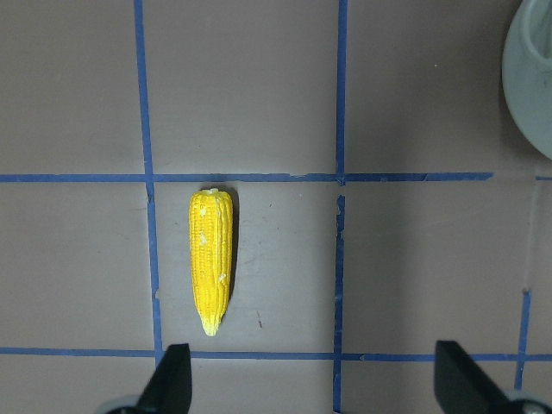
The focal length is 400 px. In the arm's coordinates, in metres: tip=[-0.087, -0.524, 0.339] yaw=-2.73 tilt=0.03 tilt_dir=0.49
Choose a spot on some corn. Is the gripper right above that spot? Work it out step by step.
Corn: at (212, 260)
Going straight down, the gripper lands at: (297, 221)
Gap right in the image ~ -0.103 m
Gap up in the image ~ -0.039 m
Image right, in the arm's axes = (cos(yaw), sin(yaw)) = (cos(-2.73), sin(-2.73)) = (-0.916, -0.400)
Image up, in the arm's axes = (-sin(yaw), cos(yaw)) = (0.400, -0.916)
Move = gap right * image right + gap up * image up = -0.103 * (-0.916, -0.400) + (-0.039) * (0.400, -0.916) = (0.079, 0.077) m
Target = tip + move = (-0.087, -0.524) + (0.079, 0.077) = (-0.008, -0.447) m
Distance to move = sqrt(0.079**2 + 0.077**2) = 0.110 m
Lined up (within 0.02 m)? 0.110 >= 0.02, so no
